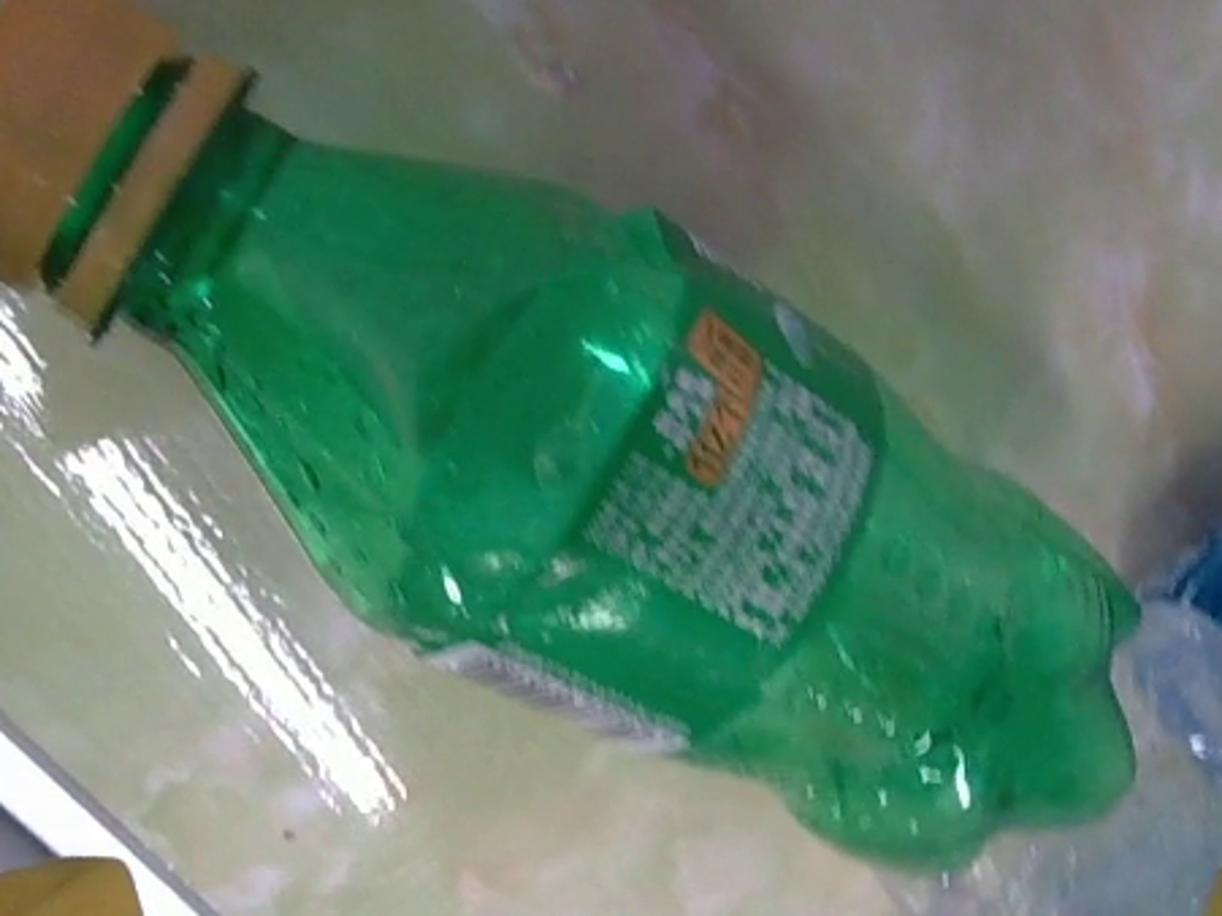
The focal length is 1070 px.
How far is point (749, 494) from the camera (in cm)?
11.0
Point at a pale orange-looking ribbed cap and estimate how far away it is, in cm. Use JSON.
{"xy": [33, 101], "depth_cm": 9.5}
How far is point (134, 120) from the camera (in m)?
0.098
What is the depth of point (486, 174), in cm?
11.8
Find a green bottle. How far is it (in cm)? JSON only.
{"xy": [562, 451], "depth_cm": 10.4}
